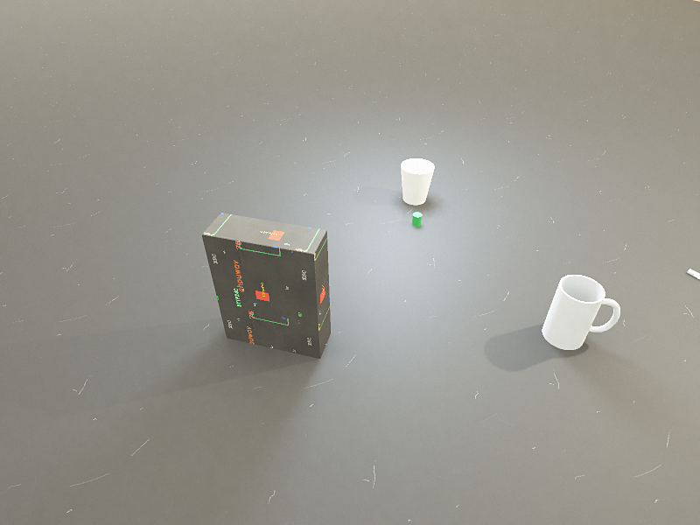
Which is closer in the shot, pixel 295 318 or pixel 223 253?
pixel 223 253

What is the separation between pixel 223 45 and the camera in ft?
7.328

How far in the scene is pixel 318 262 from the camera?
672mm

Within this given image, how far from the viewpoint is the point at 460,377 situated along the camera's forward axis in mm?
757

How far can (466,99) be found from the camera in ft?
5.559

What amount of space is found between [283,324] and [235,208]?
477 mm

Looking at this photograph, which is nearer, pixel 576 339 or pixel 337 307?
pixel 576 339

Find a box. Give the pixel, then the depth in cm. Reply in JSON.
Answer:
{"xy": [271, 283], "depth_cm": 70.3}

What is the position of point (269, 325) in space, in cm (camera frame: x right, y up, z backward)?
(-13.1, -10.1, -76.6)

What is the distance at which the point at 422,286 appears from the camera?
924 mm

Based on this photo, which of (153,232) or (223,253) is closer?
(223,253)

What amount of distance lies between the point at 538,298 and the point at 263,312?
1.687 ft

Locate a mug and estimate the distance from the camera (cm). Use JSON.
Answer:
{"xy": [576, 314], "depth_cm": 75.0}

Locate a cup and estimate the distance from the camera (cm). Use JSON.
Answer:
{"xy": [416, 181], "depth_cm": 110.1}

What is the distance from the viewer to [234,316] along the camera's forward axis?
776 millimetres

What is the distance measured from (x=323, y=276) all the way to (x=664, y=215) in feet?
2.912

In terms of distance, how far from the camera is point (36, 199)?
117.0 centimetres

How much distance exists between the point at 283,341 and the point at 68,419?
13.02 inches

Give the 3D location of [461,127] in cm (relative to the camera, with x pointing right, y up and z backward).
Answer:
(35.4, 42.9, -150.7)

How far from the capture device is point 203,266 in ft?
3.188
